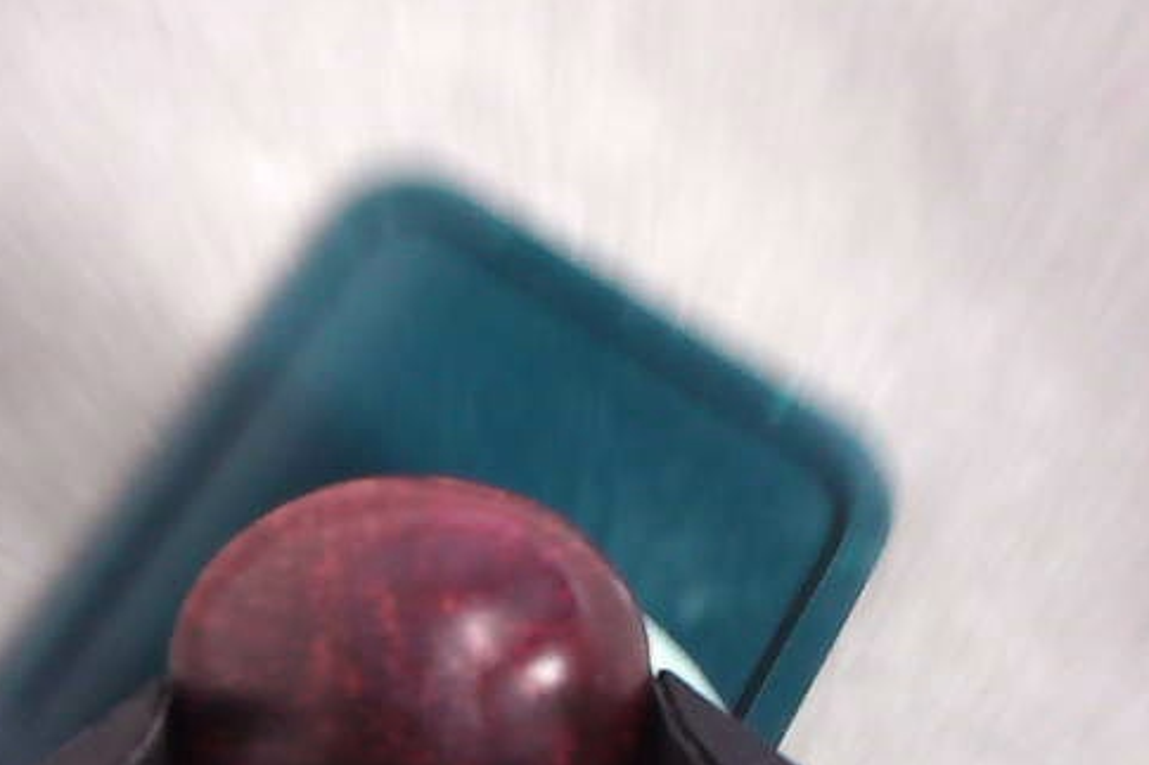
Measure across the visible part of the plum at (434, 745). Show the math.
Physical size ≈ 4.8 cm
Edges: (171, 739), (645, 751)
Apparent size = √((645 - 171)² + (751 - 739)²) = 474 px
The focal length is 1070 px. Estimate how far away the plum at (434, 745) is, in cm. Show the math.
Depth = focal length × physical size / apparent size = 1070 × 4.8 / 474 = 10.8 cm
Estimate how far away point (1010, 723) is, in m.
0.265
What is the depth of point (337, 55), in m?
0.308
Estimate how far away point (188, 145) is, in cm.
29.9
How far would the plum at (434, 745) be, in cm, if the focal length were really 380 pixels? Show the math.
Depth = focal length × physical size / apparent size = 380 × 4.8 / 474 = 3.8 cm
